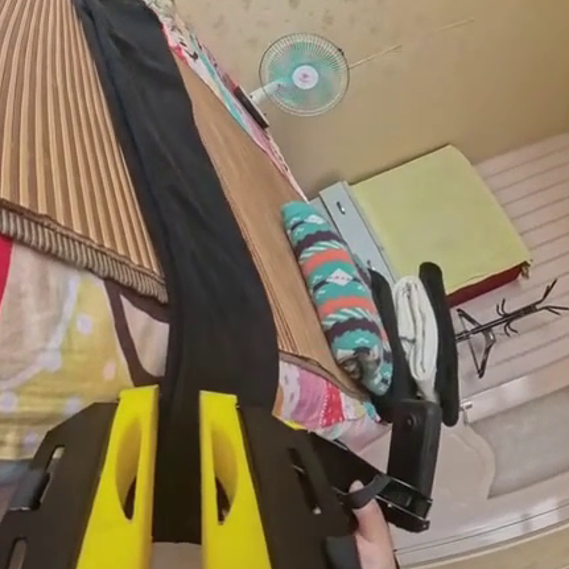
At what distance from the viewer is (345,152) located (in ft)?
8.67

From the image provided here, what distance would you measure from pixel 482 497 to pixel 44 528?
119.06 inches

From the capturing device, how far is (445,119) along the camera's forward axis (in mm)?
2616

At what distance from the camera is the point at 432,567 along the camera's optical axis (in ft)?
4.94

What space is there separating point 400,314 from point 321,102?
116.4 centimetres

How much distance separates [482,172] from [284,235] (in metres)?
2.91

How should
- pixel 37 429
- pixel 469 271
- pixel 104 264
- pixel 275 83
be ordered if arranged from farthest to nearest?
pixel 469 271
pixel 275 83
pixel 104 264
pixel 37 429

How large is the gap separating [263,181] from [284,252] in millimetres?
281

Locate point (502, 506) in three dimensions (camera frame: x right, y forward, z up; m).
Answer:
(1.690, 2.210, -1.406)

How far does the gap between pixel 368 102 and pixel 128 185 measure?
2439mm

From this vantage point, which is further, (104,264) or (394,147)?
(394,147)

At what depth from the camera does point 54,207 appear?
0.16 metres

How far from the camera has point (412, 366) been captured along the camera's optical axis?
1022mm

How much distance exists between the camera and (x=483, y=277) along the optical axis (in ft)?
8.16

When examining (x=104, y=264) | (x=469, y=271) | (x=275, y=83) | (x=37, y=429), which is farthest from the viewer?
(x=469, y=271)

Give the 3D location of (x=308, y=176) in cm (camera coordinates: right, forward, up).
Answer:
(18.8, 272.4, 77.3)

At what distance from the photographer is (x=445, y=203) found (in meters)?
2.73

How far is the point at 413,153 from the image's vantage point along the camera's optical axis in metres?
2.86

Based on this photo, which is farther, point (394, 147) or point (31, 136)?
point (394, 147)

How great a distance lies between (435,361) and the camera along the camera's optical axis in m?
1.01

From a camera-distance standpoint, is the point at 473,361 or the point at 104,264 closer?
the point at 104,264

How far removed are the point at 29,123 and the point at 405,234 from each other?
2.73 metres

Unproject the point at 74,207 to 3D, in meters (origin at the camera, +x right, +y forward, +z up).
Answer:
(-0.102, 0.172, 0.044)
